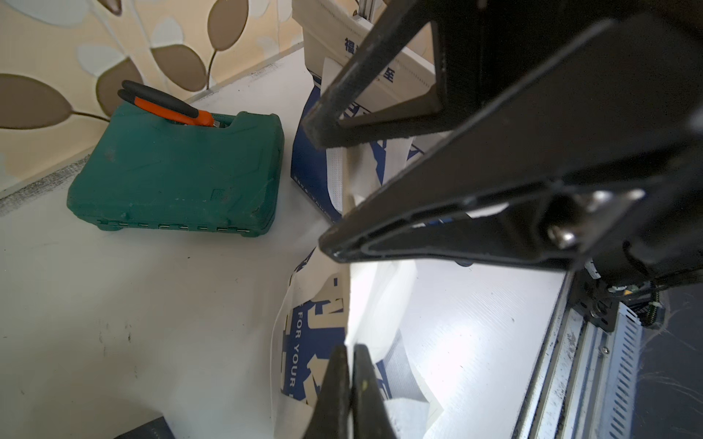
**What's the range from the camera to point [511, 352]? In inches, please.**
~13.8 inches

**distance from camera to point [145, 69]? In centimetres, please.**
~40.1 centimetres

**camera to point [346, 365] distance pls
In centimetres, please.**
~8.0 centimetres

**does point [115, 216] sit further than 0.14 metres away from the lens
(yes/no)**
Yes

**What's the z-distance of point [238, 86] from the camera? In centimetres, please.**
~49.6 centimetres

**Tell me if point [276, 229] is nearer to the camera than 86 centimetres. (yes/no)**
Yes

